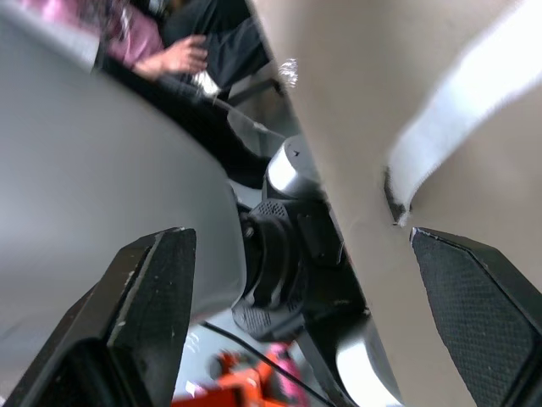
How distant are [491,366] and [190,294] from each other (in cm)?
7.4

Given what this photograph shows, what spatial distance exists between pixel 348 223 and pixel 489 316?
0.097m

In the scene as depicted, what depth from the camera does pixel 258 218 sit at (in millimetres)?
324

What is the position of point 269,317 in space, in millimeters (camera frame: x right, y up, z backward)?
(0, -107, -314)

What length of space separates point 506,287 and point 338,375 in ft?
0.826

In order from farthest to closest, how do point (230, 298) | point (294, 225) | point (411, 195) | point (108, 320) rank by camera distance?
point (294, 225) > point (230, 298) > point (411, 195) > point (108, 320)

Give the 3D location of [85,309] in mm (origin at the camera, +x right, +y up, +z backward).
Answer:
(-34, -19, -61)

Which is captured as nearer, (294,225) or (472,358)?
(472,358)

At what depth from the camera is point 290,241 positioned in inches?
12.28

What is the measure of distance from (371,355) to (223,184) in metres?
0.181

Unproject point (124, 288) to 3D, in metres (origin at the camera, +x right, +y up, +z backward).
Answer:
(-0.028, -0.016, -0.063)

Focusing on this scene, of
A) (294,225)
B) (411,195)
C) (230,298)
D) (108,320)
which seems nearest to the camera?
(108,320)

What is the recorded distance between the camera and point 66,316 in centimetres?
6.2

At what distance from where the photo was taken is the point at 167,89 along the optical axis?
87.5 centimetres

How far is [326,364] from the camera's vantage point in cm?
28.5

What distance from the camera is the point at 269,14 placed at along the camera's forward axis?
0.908 ft

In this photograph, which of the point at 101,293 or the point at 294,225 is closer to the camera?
the point at 101,293

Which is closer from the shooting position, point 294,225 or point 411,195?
point 411,195

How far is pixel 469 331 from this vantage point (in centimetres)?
7.4

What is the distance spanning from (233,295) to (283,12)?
225mm

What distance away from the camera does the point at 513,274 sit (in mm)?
68

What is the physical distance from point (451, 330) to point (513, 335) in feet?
0.069

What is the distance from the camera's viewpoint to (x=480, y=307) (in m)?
0.070
